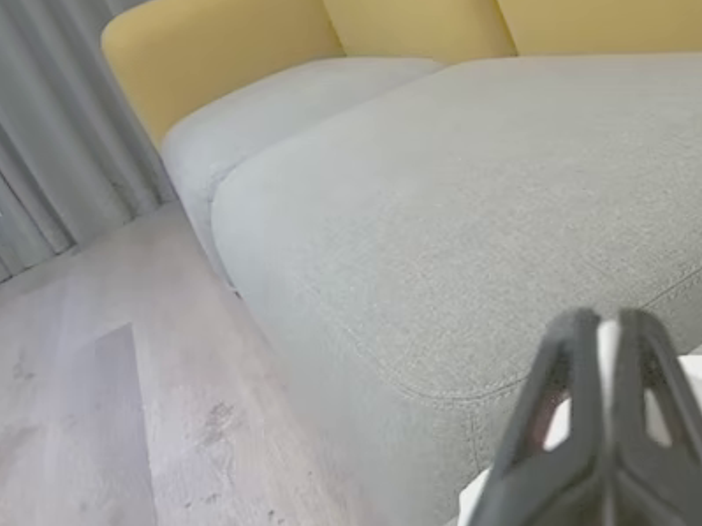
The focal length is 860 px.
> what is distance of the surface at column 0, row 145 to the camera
339.1 centimetres, roughly.
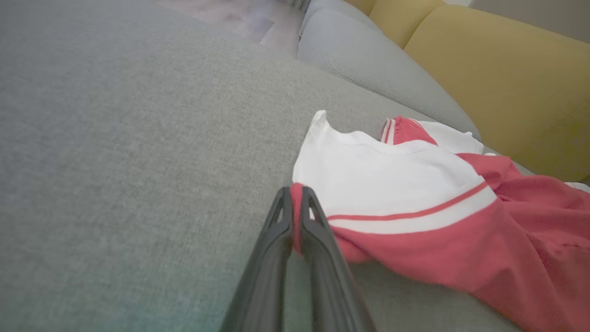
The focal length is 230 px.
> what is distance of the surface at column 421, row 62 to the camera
115.7 centimetres, roughly.
